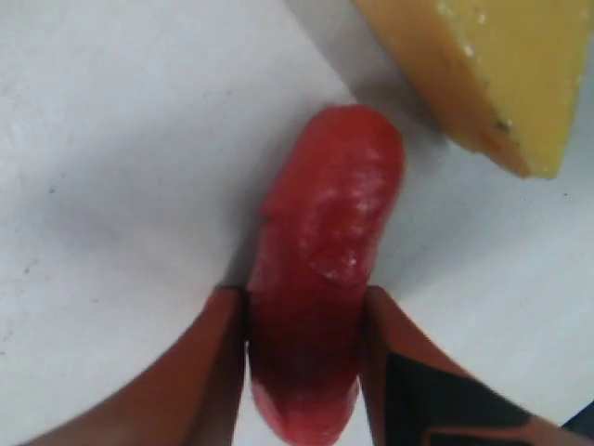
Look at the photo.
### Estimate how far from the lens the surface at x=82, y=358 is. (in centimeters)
roughly 11.9 cm

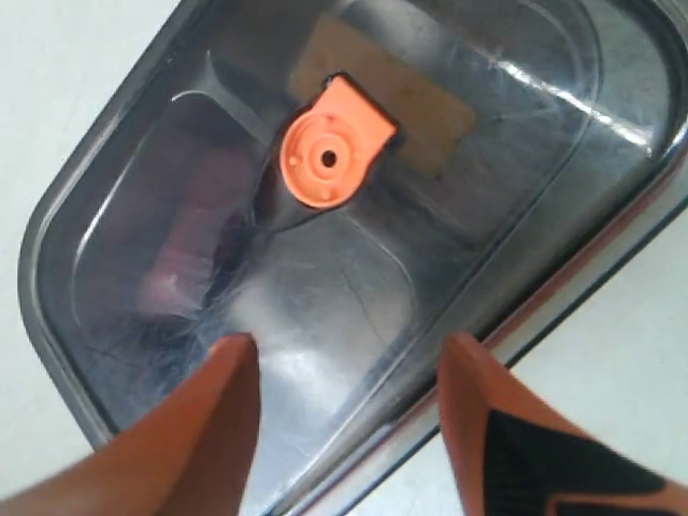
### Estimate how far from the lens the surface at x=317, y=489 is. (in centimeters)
roughly 23.6 cm

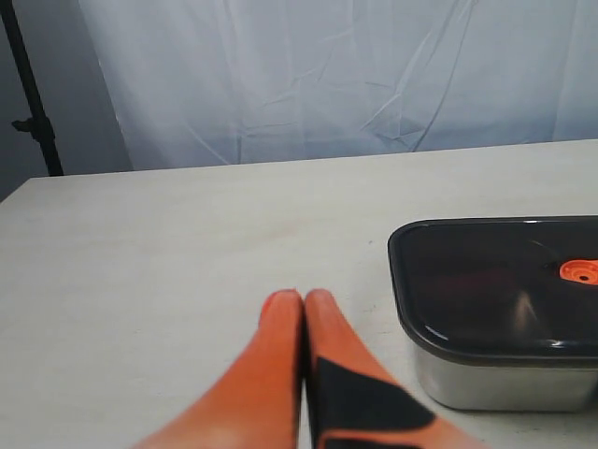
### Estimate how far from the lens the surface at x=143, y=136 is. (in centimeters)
roughly 76.4 cm

